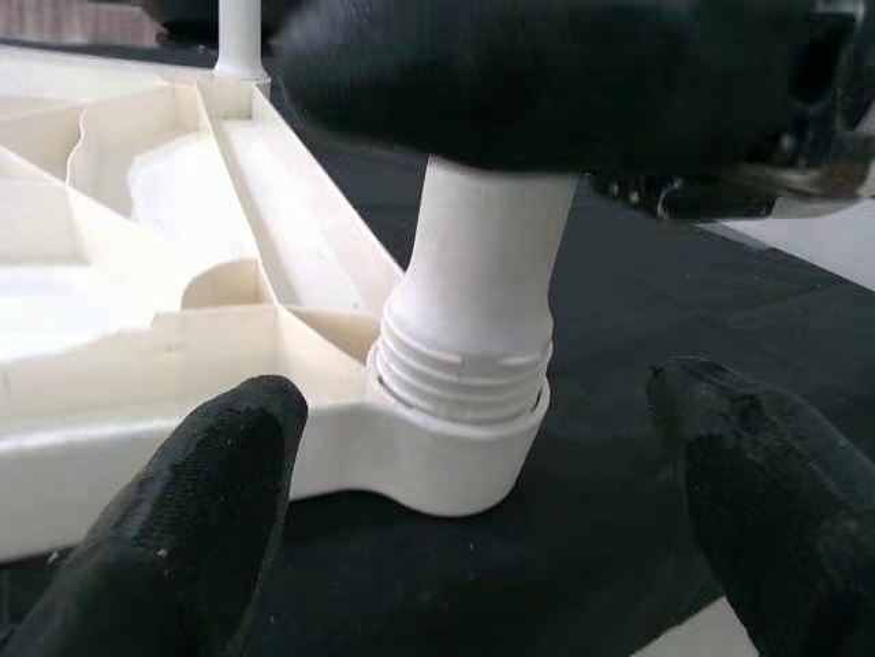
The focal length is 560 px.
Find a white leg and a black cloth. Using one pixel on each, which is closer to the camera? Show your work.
White leg: pixel (462, 349), depth ≈ 14.7 cm
Black cloth: pixel (630, 311), depth ≈ 35.1 cm
Depths: 14.7 < 35.1
Closer to the camera: white leg
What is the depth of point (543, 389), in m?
0.175
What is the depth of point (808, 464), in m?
0.065
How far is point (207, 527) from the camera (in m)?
0.063
